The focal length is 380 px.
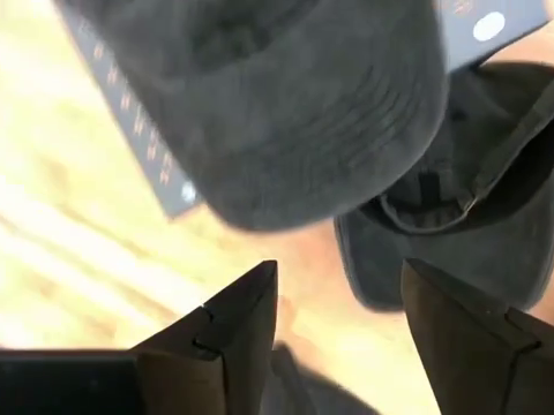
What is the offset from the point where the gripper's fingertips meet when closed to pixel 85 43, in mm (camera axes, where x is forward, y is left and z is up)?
(121, 131, 117)

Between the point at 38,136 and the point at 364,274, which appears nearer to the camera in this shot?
the point at 364,274

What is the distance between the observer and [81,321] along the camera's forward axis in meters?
0.47

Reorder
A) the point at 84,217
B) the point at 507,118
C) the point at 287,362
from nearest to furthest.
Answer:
1. the point at 507,118
2. the point at 287,362
3. the point at 84,217

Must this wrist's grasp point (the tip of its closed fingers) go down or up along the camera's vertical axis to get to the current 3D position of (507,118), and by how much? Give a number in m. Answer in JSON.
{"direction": "up", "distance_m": 0.082}

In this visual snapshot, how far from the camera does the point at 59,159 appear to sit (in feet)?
1.40

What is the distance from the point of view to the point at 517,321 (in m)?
0.06

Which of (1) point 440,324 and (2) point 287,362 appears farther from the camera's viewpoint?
(2) point 287,362

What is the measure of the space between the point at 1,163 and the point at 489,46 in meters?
0.51

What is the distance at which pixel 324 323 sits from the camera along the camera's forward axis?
371 millimetres

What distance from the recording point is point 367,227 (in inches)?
12.06

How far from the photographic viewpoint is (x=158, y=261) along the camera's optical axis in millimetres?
414

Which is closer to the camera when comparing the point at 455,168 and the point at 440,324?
the point at 440,324

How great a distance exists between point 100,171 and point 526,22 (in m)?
0.40

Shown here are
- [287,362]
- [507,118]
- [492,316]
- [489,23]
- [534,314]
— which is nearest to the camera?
[492,316]

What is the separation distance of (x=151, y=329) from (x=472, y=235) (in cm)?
35.5

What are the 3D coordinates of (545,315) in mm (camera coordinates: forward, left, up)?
(307, -234, -94)

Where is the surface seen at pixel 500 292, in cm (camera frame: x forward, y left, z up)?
(29.1, -18.2, -6.9)

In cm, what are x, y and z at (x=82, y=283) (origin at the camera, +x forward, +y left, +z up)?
(45.4, 22.8, -8.9)

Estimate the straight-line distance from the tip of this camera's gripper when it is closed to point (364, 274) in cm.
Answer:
22.0

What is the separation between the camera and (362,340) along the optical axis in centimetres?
36.3

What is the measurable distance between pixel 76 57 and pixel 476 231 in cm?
41.3

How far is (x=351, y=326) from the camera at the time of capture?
0.36 meters

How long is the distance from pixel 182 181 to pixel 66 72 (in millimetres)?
268

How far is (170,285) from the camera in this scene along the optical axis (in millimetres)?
416

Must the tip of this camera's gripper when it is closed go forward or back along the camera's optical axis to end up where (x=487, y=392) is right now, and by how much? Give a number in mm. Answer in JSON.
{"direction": "back", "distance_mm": 45}

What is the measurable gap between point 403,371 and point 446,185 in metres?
0.20
